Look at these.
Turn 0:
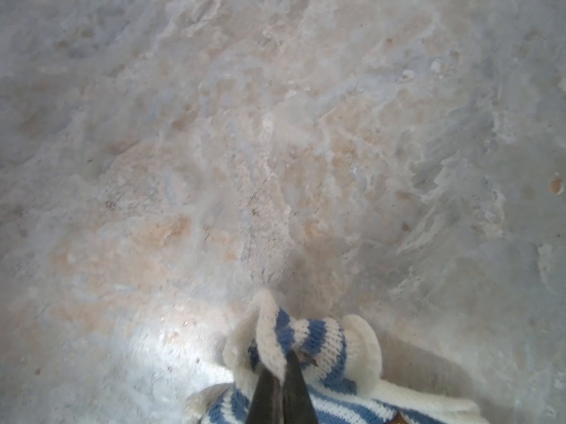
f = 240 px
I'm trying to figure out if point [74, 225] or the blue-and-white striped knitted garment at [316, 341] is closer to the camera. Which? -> the blue-and-white striped knitted garment at [316, 341]
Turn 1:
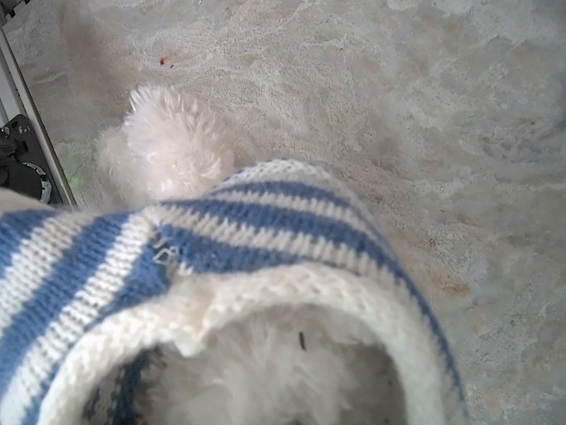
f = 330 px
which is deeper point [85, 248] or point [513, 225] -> point [513, 225]
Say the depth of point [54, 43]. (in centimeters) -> 41.4cm
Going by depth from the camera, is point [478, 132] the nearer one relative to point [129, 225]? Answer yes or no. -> no
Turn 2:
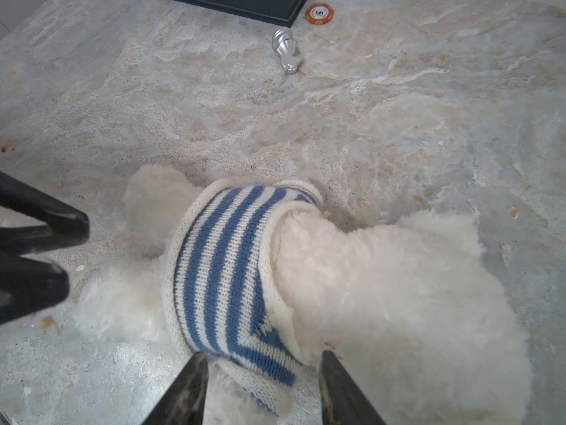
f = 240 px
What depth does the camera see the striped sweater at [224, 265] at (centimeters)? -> 13.6cm
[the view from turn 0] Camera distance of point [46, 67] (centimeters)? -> 15.0cm
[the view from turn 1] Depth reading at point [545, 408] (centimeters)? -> 33.0cm
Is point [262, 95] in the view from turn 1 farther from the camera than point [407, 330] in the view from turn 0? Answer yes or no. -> yes
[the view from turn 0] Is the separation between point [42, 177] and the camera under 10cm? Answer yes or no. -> no
